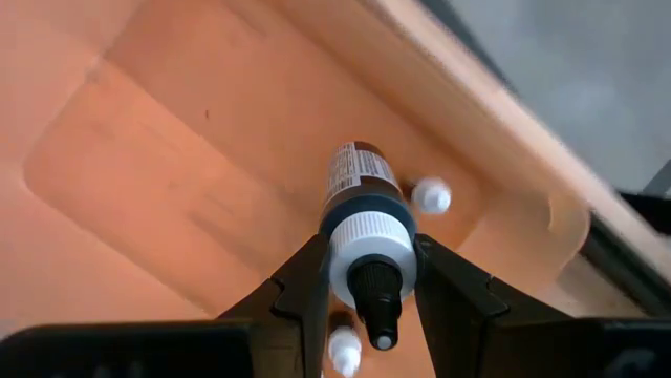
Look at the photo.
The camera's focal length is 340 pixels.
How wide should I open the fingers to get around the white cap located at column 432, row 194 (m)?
about 0.021 metres
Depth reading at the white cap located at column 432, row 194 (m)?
about 0.166 metres
